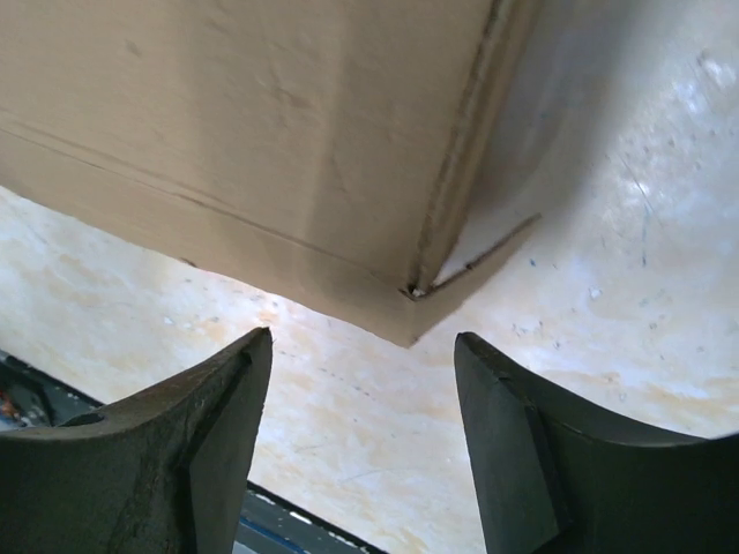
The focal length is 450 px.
Q: Relative to the camera, is the point at (470,162) nearer than the point at (621,335)? Reply YES or NO.
A: YES
Q: How far does the point at (352,193) lie from the point of view of this shot? A rough figure will do.
A: around 11 centimeters
Q: How far back is the point at (657,156) relative to the point at (561,514), as seen by the camera? A rough figure will do.
A: around 7 centimeters
Q: What's the distance from my viewpoint to the point at (58,64)? A rough figure will do.
A: around 12 centimeters
Q: What depth does the camera see the point at (89,201) at? A rough figure will do.
A: around 16 centimeters
Q: Between the point at (470,162) and the point at (657,156), what's the distance? A rough figure will do.
A: around 8 centimeters
Q: Between the point at (58,64) and the point at (352,193), what's the distance? A rough figure will do.
A: around 9 centimeters
